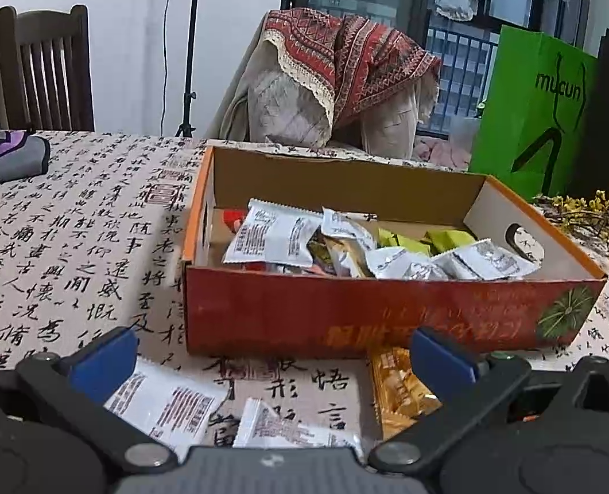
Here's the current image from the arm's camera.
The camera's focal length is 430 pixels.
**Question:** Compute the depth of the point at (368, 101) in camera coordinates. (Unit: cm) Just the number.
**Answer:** 114.2

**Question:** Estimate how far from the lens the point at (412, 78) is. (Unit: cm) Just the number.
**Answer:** 112.8

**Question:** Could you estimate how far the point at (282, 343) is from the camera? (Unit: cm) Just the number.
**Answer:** 26.8

